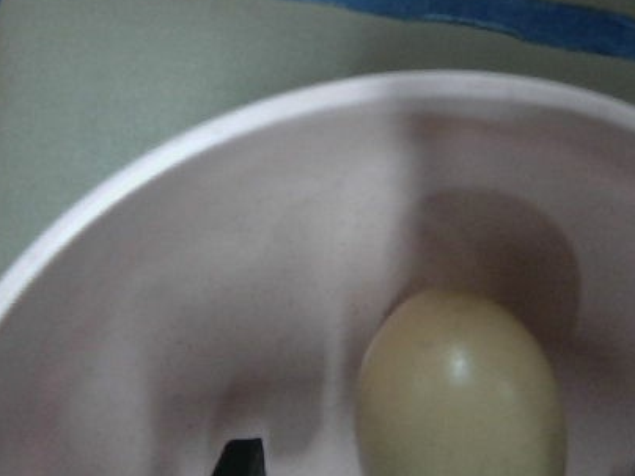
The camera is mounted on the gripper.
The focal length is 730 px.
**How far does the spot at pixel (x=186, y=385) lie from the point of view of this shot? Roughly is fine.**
16 cm

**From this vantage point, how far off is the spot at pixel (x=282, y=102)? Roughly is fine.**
10 cm

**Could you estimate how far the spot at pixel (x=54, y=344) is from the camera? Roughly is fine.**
13 cm

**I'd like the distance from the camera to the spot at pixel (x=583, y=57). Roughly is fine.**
16 cm

